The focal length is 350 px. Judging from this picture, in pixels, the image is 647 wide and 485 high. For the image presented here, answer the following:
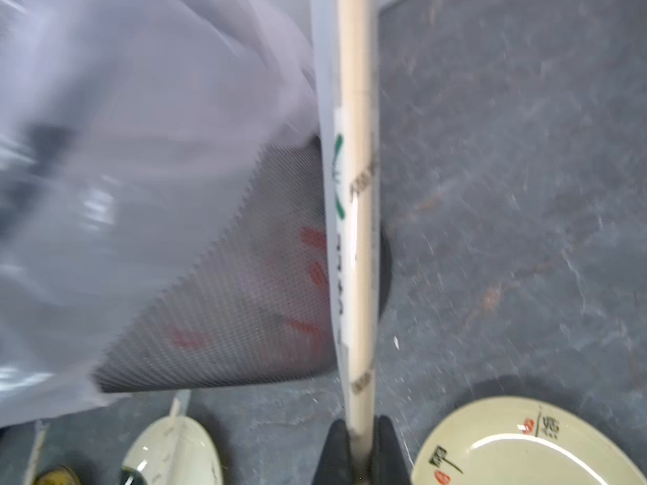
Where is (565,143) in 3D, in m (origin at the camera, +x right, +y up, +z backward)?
(0.204, 0.077, -0.273)

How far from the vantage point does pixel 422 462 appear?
245 millimetres

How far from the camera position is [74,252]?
10.2 centimetres

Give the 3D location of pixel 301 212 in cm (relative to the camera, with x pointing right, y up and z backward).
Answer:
(-1.1, 1.6, -20.4)

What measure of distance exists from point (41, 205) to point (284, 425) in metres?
0.290

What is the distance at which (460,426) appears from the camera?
0.239 meters

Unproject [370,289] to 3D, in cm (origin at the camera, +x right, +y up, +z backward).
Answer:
(1.0, -0.9, -7.0)

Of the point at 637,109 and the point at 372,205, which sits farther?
the point at 637,109

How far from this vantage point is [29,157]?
9.3 cm

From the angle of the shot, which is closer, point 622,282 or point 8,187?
point 8,187

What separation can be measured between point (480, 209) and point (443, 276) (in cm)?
6.4

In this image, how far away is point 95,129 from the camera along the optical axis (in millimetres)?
100

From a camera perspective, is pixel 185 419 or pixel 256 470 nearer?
pixel 256 470

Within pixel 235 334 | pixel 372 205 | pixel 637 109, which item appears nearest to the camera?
pixel 372 205

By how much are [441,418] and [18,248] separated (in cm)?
26.5

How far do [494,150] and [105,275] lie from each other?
30.6cm

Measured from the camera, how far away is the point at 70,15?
96mm

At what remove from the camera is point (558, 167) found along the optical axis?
27.1cm

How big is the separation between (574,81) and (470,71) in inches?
3.83

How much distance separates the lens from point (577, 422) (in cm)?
20.2

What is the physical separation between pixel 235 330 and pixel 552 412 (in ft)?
0.661

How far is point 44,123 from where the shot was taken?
9.4 cm

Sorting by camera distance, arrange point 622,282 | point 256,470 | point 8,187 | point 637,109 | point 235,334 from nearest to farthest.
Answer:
point 8,187 < point 235,334 < point 622,282 < point 637,109 < point 256,470
